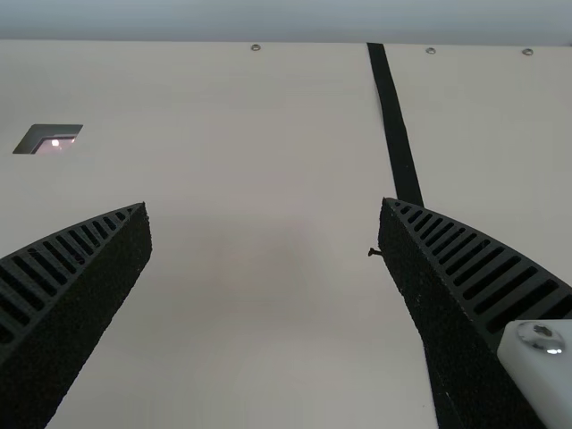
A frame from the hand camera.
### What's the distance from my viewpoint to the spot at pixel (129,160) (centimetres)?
About 37.2 cm from the camera.

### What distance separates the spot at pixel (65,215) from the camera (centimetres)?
Roughly 32.7 cm.

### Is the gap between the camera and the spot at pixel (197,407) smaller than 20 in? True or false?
true

